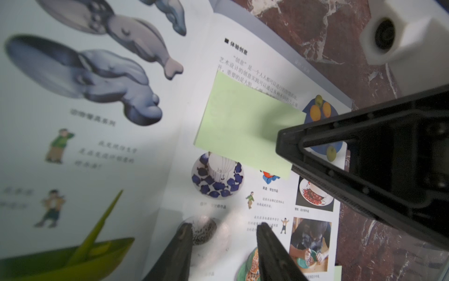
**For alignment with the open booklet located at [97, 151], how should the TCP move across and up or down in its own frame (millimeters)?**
left: 64 millimeters and up: 47 millimeters

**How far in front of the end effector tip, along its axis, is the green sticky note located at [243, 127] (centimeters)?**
about 4.7 centimeters

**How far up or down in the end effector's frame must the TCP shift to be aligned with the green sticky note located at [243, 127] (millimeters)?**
up: 43 millimeters

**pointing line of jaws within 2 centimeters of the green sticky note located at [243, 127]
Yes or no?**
no

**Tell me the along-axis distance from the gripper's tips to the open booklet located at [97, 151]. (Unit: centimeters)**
about 0.6 centimeters

